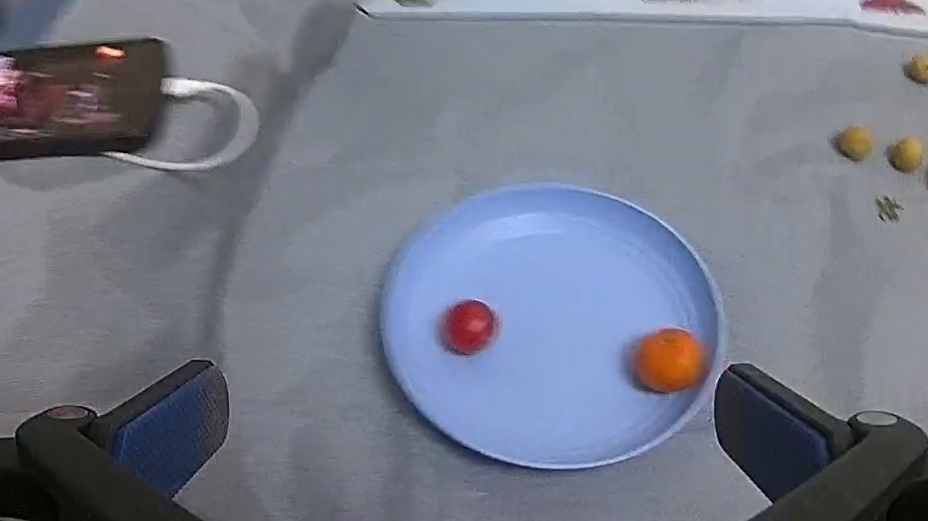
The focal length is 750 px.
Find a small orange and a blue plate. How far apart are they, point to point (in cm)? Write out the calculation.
Small orange: at (668, 362), depth ≈ 40.0 cm
Blue plate: at (578, 271), depth ≈ 46.7 cm
Offset across the image ≈ 6.1 cm
Depth offset = 46.7 - 40.0 = 6.7 cm
Total distance = sqrt(offset across the image^2 + depth offset^2) = sqrt(6.1^2 + 6.7^2) = 9.1 cm
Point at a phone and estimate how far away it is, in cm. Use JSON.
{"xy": [91, 99], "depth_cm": 34.5}
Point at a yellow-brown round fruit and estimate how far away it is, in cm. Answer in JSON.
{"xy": [909, 153], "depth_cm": 52.0}
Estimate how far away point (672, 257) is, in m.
0.460
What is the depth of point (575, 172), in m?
0.533
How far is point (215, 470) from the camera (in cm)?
35.6
